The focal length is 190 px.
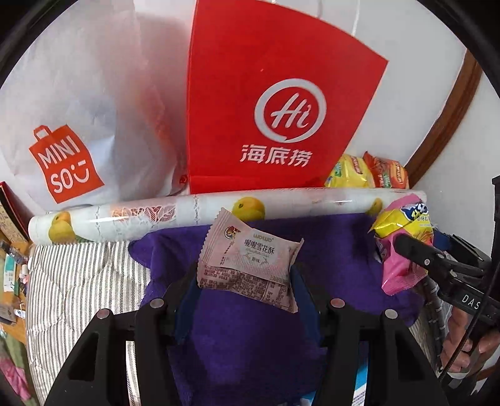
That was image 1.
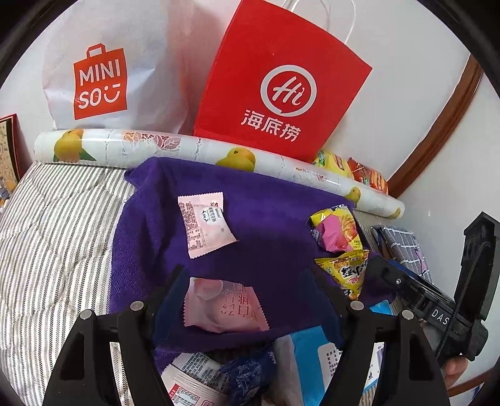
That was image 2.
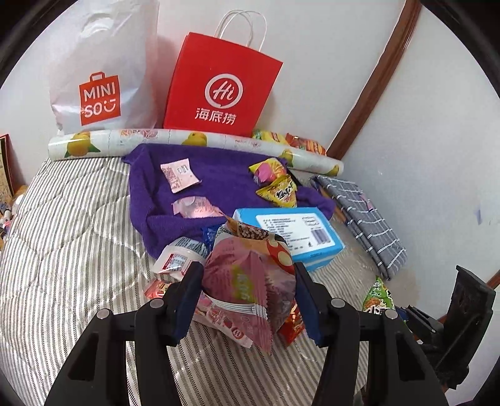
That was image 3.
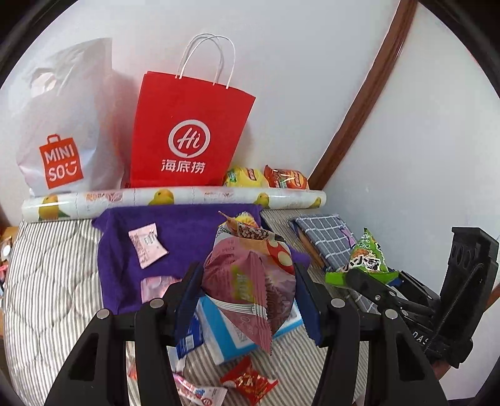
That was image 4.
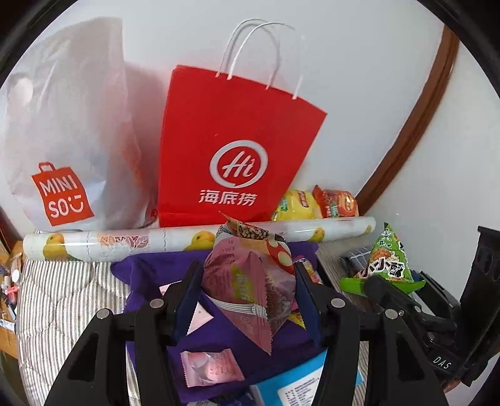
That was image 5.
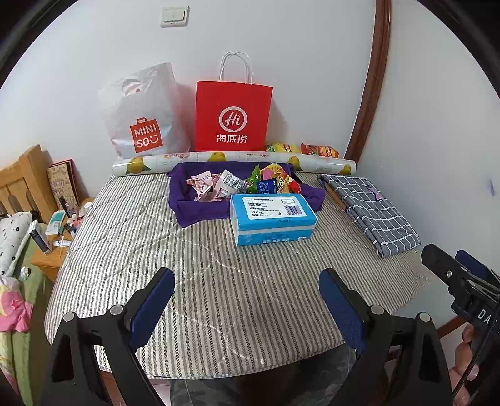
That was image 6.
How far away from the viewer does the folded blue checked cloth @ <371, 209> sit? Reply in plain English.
From where the picture was taken, the folded blue checked cloth @ <371, 209> is about 474 mm away.
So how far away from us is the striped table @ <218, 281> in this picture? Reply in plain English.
The striped table @ <218, 281> lies at roughly 290 mm from the camera.
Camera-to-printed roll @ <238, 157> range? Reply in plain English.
Judging by eye, the printed roll @ <238, 157> is 553 mm from the camera.
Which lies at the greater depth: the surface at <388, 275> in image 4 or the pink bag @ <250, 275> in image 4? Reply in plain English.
Comparing the pink bag @ <250, 275> in image 4 and the surface at <388, 275> in image 4, the more distant object is the surface at <388, 275> in image 4.
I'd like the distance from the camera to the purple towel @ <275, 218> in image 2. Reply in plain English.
The depth of the purple towel @ <275, 218> in image 2 is 269 mm.
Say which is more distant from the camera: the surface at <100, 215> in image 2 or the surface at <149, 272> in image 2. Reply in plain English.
Seen from the camera, of the surface at <100, 215> in image 2 and the surface at <149, 272> in image 2 the further one is the surface at <100, 215> in image 2.
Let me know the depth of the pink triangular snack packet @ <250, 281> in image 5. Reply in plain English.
The scene depth at the pink triangular snack packet @ <250, 281> in image 5 is 91 mm.
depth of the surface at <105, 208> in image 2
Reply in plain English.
The z-distance from the camera to the surface at <105, 208> in image 2 is 183 mm.
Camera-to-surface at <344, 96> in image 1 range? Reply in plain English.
The distance between the camera and the surface at <344, 96> in image 1 comes out to 171 mm.
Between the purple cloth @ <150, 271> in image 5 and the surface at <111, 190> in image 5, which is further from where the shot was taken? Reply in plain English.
Comparing the purple cloth @ <150, 271> in image 5 and the surface at <111, 190> in image 5, the more distant object is the purple cloth @ <150, 271> in image 5.
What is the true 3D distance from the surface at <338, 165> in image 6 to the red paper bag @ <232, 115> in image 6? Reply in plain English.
As the crow flies, the surface at <338, 165> in image 6 to the red paper bag @ <232, 115> in image 6 is 422 mm.
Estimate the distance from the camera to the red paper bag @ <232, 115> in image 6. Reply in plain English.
The z-distance from the camera to the red paper bag @ <232, 115> in image 6 is 515 mm.
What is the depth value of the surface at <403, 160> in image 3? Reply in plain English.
Looking through the camera, the surface at <403, 160> in image 3 is about 503 mm away.
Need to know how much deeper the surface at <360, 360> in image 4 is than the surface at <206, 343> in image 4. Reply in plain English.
Measured from the camera, the surface at <360, 360> in image 4 sits behind the surface at <206, 343> in image 4 by 41 mm.
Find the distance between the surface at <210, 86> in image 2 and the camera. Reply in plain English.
The distance between the lens and the surface at <210, 86> in image 2 is 213 mm.
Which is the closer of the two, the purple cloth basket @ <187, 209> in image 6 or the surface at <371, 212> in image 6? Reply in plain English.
Of the purple cloth basket @ <187, 209> in image 6 and the surface at <371, 212> in image 6, the one in front from the camera's view is the purple cloth basket @ <187, 209> in image 6.
